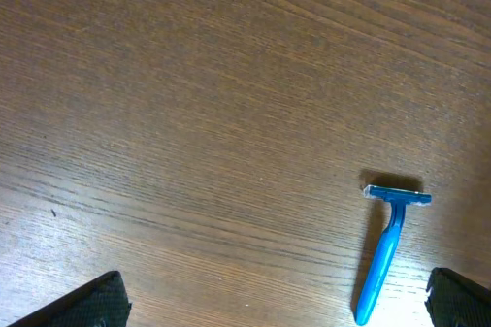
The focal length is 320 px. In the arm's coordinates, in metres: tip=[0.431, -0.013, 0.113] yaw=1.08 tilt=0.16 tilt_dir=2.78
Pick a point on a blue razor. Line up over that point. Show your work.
Blue razor: pixel (402, 198)
Going straight down, the gripper lands at: (283, 171)
Gap right in the picture ≈ 0.078 m
Gap up in the picture ≈ -0.014 m
Picture right, in the arm's axes = (cos(yaw), sin(yaw)) = (cos(1.08), sin(1.08)) = (0.471, 0.882)
Picture up, in the arm's axes = (-sin(yaw), cos(yaw)) = (-0.882, 0.471)
Move = gap right × picture right + gap up × picture up = 0.078 × (0.471, 0.882) + (-0.014) × (-0.882, 0.471) = (0.049, 0.062) m
Goal = tip + move = (0.431, -0.013) + (0.049, 0.062) = (0.480, 0.049) m
Length of the move = √(0.049² + 0.062²) = 0.079 m
Lined up before the move (within 0.02 m)? 0.079 ≥ 0.02, so no
